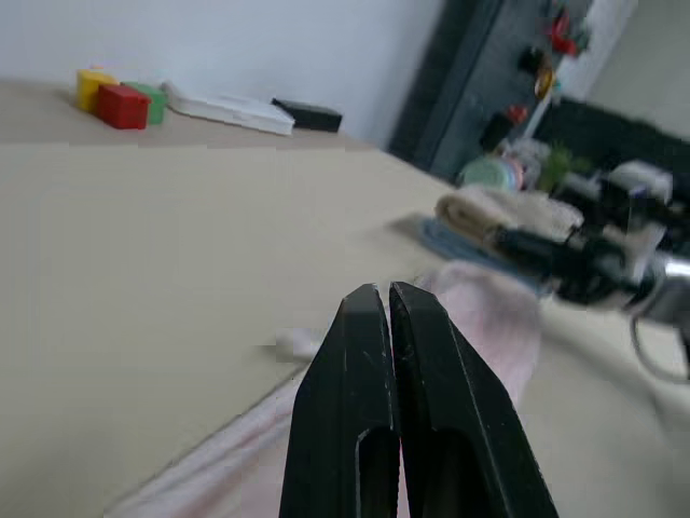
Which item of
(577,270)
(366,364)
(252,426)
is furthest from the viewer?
(577,270)

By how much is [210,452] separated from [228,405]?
0.028 m

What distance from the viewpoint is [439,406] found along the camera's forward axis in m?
0.060

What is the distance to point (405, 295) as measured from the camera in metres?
0.086

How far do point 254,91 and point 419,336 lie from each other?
83.8 centimetres

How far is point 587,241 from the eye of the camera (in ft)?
1.162

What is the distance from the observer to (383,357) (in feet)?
0.222

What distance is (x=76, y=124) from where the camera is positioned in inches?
18.10

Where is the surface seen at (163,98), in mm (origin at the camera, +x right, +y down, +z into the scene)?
(-231, -207, 539)

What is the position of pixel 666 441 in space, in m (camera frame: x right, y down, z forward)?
(0.248, 0.140, 0.321)

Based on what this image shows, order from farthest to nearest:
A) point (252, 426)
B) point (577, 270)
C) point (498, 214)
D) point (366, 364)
point (498, 214) > point (577, 270) > point (252, 426) > point (366, 364)

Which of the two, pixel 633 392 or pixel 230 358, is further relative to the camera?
pixel 633 392

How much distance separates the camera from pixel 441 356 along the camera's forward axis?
0.069m

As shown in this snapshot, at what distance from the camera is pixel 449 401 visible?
0.201ft

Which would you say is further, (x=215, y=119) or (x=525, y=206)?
(x=215, y=119)

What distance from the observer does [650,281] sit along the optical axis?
35.1cm

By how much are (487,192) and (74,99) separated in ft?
1.751

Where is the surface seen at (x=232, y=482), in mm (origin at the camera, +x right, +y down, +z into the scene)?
(-46, 92, 174)

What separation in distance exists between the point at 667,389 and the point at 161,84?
0.760 meters

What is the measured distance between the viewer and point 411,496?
65 millimetres

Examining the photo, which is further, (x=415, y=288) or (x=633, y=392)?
(x=633, y=392)

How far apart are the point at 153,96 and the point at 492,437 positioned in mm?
578
